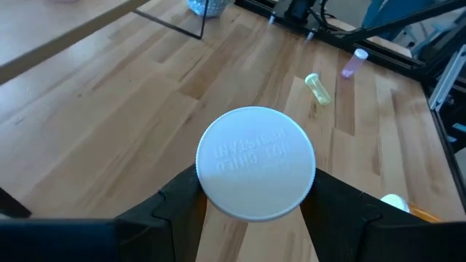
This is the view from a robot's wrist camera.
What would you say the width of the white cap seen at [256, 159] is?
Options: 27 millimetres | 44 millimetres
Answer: 44 millimetres
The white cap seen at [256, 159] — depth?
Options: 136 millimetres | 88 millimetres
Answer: 88 millimetres
